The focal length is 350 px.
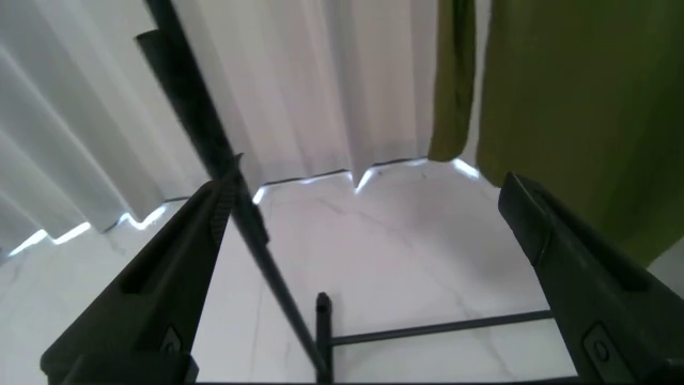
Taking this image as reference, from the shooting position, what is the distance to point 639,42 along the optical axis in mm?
313

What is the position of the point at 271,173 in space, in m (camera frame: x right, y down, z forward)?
(-0.247, -0.079, 1.325)

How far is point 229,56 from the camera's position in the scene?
104.4 centimetres

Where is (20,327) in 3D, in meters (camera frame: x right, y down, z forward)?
(-0.941, 0.398, 1.029)

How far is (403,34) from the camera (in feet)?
3.312

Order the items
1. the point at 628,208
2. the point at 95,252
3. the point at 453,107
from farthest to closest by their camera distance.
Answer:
1. the point at 95,252
2. the point at 453,107
3. the point at 628,208

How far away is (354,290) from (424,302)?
7.44 inches

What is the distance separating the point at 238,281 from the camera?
40.62 inches

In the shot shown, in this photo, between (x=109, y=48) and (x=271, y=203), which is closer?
(x=109, y=48)

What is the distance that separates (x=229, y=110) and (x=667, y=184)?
41.96 inches

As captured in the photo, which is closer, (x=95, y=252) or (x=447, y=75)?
(x=447, y=75)

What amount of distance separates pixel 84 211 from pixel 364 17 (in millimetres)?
1172

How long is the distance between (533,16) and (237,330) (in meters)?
0.908

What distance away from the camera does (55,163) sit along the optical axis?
113.1cm

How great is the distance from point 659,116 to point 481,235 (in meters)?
0.717

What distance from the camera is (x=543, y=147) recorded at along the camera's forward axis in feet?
1.409

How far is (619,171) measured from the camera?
14.98 inches

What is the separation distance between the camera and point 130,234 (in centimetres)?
127.4

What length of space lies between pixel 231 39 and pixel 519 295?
1.054 meters

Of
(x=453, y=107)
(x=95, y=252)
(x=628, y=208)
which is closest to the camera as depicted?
(x=628, y=208)

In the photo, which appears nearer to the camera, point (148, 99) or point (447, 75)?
point (447, 75)

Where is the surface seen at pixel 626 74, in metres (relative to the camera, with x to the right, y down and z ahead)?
(0.283, -0.117, 0.331)

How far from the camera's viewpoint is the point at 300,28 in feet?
3.231
